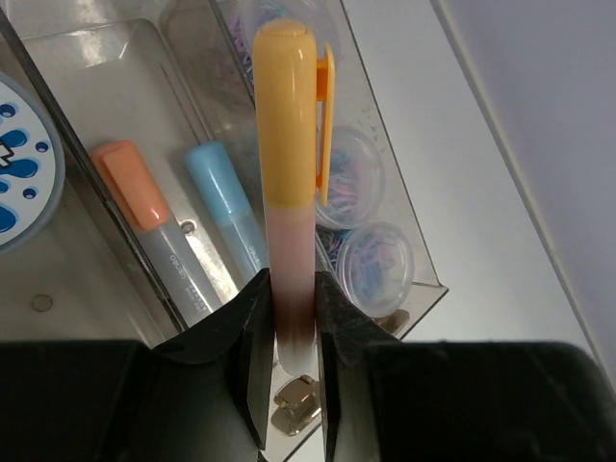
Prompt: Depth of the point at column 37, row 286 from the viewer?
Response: It's about 17.5 cm away.

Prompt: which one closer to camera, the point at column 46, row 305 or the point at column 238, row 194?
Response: The point at column 46, row 305 is in front.

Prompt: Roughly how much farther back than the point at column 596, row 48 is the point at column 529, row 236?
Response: About 12.8 cm.

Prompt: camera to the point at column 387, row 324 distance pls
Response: Approximately 24.9 cm.

